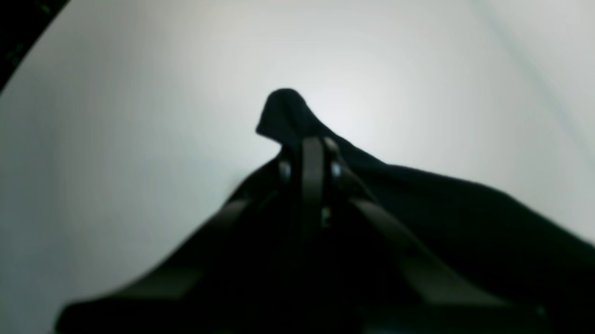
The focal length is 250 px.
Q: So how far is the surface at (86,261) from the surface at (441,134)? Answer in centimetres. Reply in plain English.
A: Around 28.4cm.
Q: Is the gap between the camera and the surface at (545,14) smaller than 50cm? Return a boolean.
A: True
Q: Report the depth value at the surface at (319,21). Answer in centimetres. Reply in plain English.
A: Looks like 23.3cm.
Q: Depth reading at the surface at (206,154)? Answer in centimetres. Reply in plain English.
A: Roughly 19.5cm from the viewpoint.
